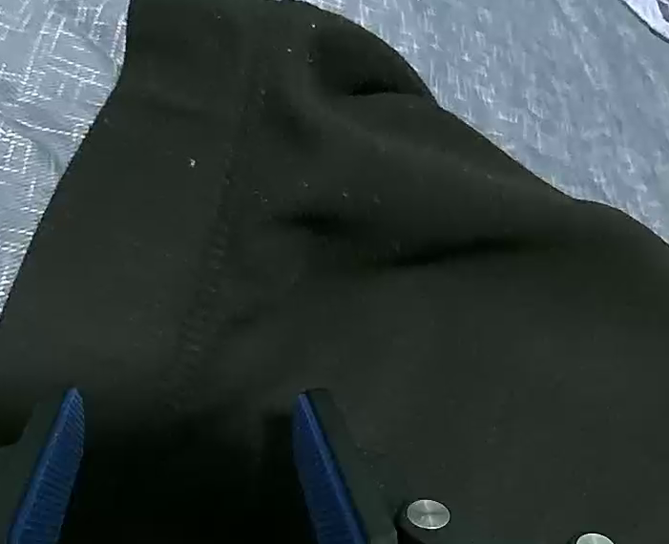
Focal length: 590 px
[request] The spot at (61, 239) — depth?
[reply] Roughly 14.4 cm.
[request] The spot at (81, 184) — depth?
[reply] Roughly 15.3 cm.
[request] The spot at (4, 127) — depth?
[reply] Roughly 15.6 cm.
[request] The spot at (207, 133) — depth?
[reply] Roughly 17.4 cm.
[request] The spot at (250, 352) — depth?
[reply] Roughly 15.3 cm.
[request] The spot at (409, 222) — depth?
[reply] Roughly 18.7 cm.
